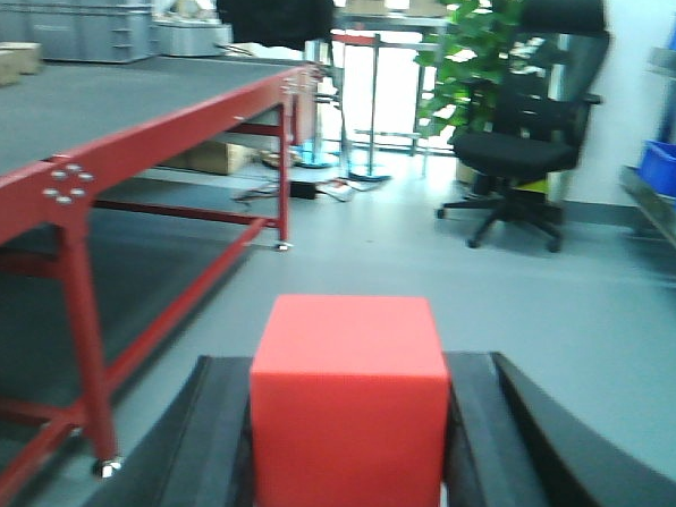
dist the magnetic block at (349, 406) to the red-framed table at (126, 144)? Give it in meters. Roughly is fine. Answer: 1.2
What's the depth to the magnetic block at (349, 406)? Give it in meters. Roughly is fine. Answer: 0.1
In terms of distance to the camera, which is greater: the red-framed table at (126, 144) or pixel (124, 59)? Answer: pixel (124, 59)
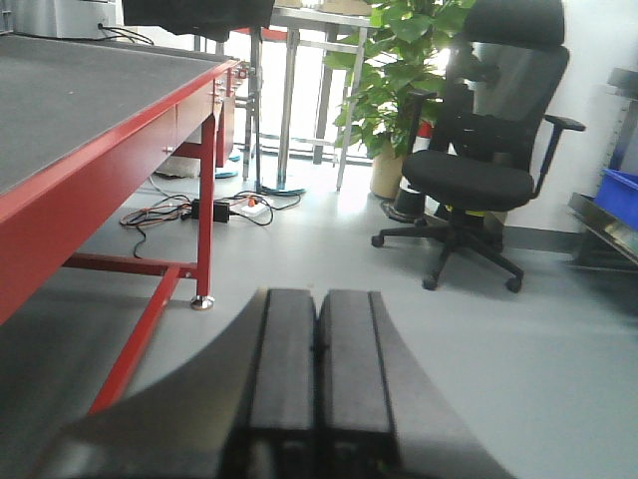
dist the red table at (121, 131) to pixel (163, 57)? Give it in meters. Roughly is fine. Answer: 0.9
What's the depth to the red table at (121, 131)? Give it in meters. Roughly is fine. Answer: 0.8
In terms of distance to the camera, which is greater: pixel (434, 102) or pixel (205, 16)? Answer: pixel (434, 102)
